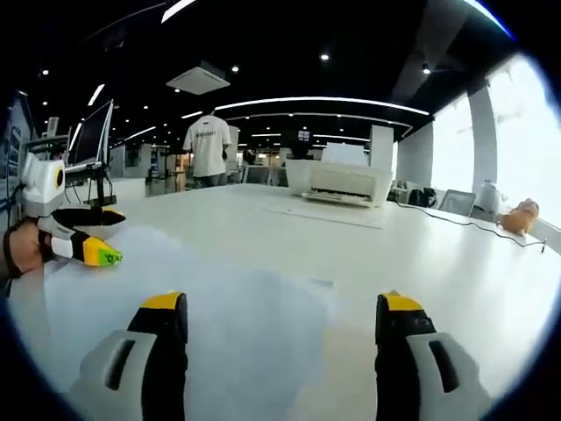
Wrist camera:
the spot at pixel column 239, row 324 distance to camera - 11 cm
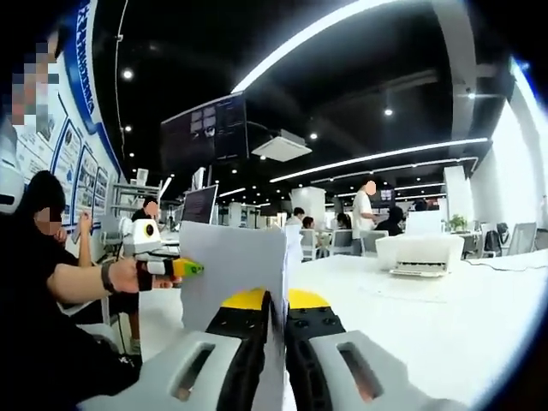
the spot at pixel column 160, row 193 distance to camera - 396 cm
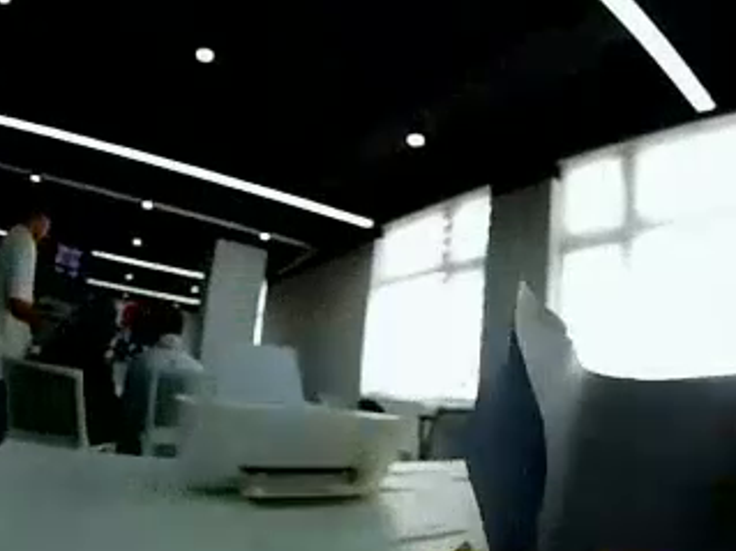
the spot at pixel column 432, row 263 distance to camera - 431 cm
